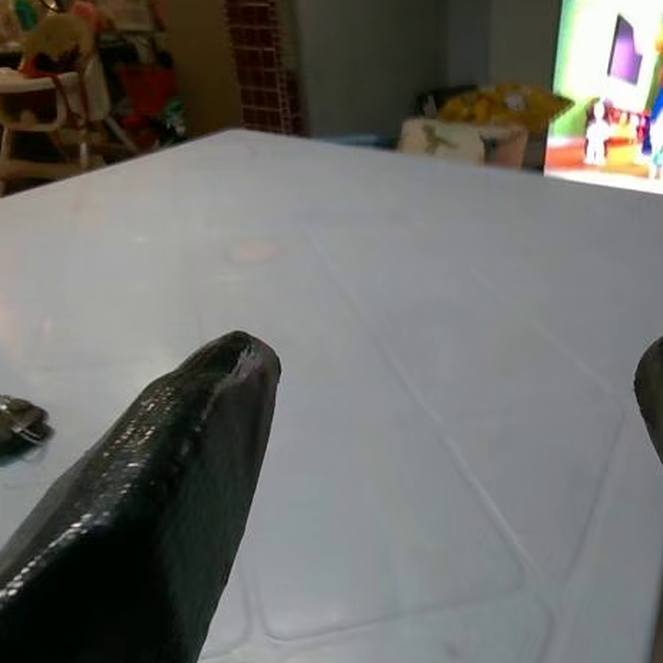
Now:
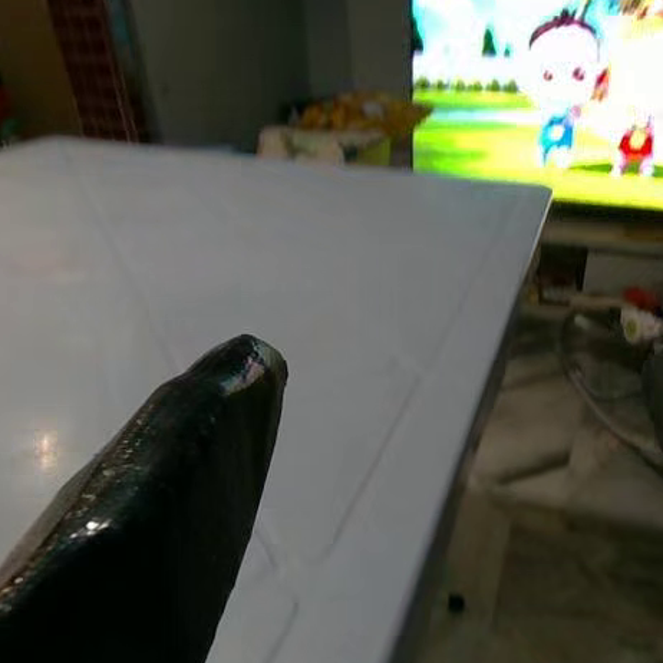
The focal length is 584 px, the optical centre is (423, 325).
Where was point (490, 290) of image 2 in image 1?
out of view
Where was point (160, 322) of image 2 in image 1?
[361, 321]
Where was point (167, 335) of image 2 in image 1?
[370, 335]
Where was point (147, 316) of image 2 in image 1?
[348, 314]
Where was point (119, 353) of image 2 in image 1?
[333, 349]
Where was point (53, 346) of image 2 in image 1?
[275, 336]
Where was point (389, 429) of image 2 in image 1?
[593, 454]
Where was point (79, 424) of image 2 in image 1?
[313, 414]
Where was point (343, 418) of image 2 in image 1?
[547, 437]
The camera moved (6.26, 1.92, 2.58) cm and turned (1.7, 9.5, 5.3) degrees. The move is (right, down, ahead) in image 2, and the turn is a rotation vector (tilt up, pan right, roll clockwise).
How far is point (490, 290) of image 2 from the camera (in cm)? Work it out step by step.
Match in image 1: out of view, so can't triangulate
Depth ≈ 44.7 cm
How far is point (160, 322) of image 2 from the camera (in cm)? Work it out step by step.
Match in image 1: (361, 321)
Lens distortion: small
With the camera's turn undone = (361, 321) rotated by (-1.7, -9.5, -5.3) degrees = (261, 349)
Parallax in x = 261 - 160 = 101 px
Pixels from centre = 261 - 423 = -162 px
Depth = (focal length × move right - pixels from centre × move ahead) / parallax = (584 × 6.26 - (-162) × 2.58) / 101 = (3655.84 - (-417.96)) / 101 = 4073.8 / 101 = 40.3 cm
